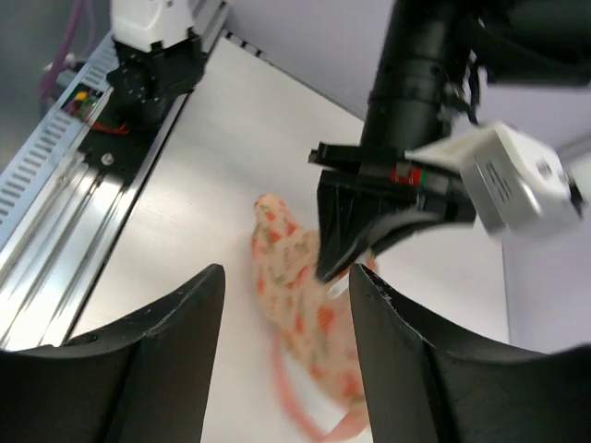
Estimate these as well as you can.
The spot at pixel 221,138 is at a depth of 53.9 centimetres.
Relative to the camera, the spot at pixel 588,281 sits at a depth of 62.4 centimetres.
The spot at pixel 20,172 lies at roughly 39.4 centimetres from the camera.
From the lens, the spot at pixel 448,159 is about 18.1 centimetres away.
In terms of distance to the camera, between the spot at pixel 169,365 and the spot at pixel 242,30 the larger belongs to the spot at pixel 242,30.
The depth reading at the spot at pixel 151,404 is 7.5 centimetres.
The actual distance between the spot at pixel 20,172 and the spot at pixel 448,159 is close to 43.6 centimetres.
